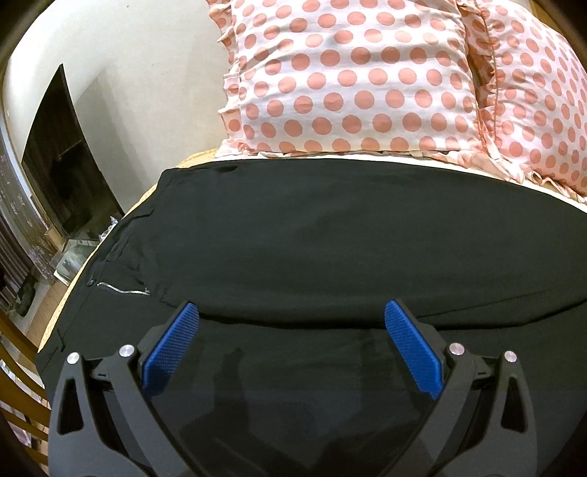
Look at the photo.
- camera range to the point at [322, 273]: 15.5 cm
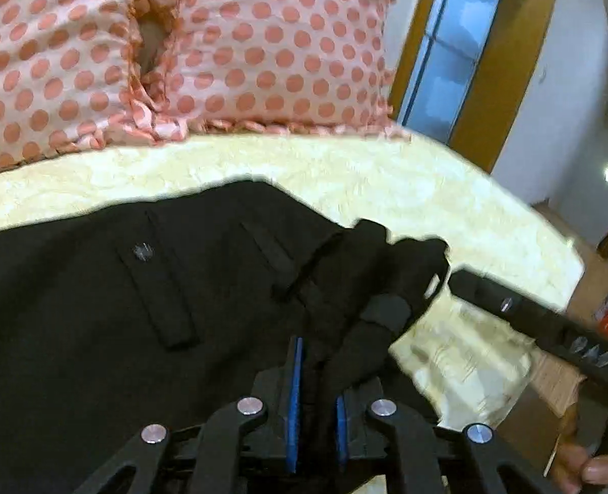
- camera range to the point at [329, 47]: 41.7 cm
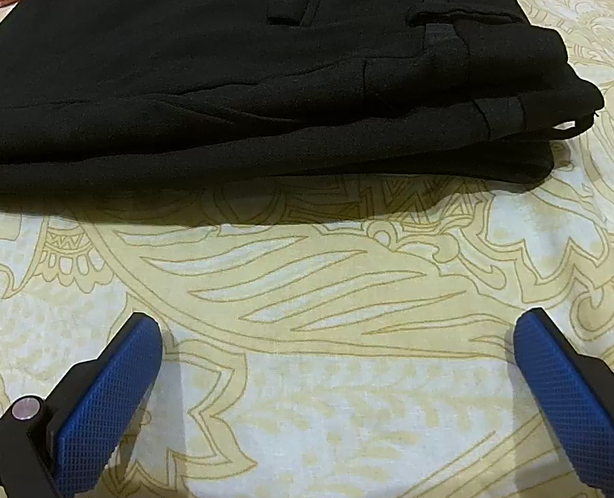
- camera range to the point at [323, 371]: 11.3 cm
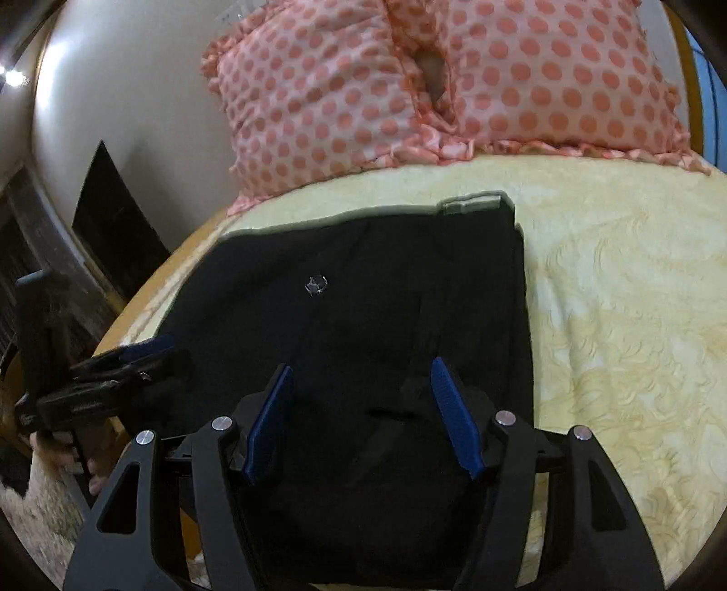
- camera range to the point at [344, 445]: 10.7 cm
